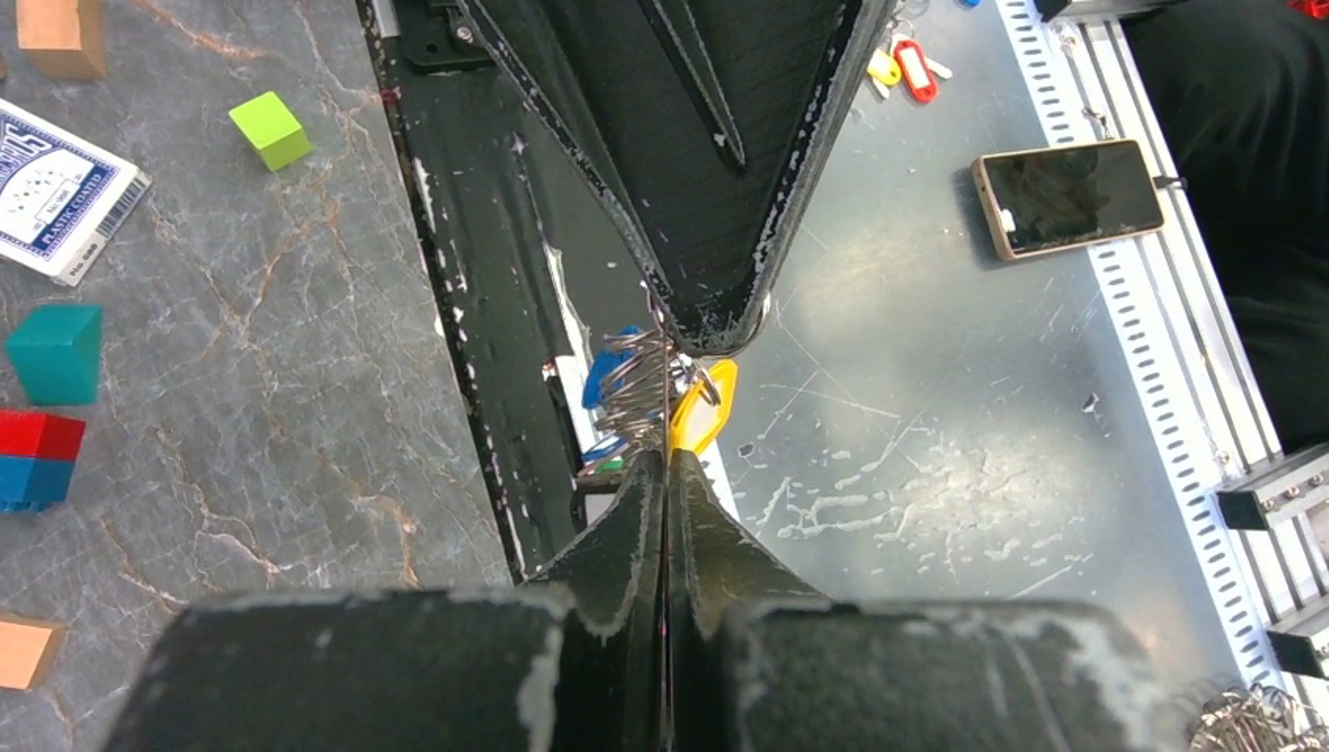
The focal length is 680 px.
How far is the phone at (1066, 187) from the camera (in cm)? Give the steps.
Physical size ≈ 7.7 cm
Edges: (1058, 148), (1079, 246)
Size in the image = √((1079 - 1058)² + (246 - 148)²) = 100 px
Distance = focal length · physical size / size in the image = 680 · 7.7 / 100 = 52.4 cm
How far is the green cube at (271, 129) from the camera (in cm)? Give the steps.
Physical size ≈ 2.6 cm
Edges: (251, 145), (292, 114)
Size in the image = √((292 - 251)² + (145 - 114)²) = 51 px
Distance = focal length · physical size / size in the image = 680 · 2.6 / 51 = 34.7 cm
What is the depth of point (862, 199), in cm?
46.5
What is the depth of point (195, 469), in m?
0.329
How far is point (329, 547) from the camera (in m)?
0.339
